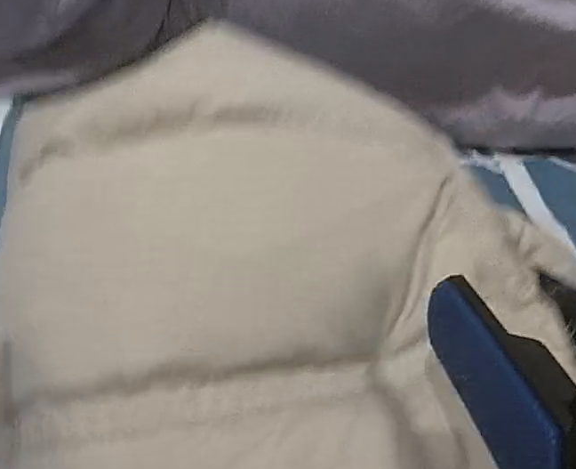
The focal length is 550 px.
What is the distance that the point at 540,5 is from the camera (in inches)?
13.82

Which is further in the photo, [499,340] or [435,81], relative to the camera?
[435,81]

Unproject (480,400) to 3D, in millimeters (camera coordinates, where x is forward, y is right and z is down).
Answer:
(95, 36, 32)

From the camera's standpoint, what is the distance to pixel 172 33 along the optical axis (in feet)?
1.183

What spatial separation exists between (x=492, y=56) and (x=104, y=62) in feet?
0.917

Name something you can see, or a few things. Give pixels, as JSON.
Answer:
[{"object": "beige puffer jacket", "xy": [208, 311]}]

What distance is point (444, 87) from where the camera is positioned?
0.380 metres

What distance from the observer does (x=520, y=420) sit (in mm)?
82

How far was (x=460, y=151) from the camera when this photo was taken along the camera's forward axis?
412 millimetres

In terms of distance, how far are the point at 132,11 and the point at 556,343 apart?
0.316m

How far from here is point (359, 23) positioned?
0.337m

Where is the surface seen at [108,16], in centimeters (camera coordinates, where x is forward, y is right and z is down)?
(32.5, -11.8, -14.2)

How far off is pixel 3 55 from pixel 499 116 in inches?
14.45

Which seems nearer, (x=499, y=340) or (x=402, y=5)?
(x=499, y=340)

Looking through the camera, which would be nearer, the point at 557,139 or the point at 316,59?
the point at 316,59

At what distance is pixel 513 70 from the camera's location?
38.0cm

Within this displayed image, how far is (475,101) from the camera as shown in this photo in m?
0.394

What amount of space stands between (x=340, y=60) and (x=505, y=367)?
30.5cm
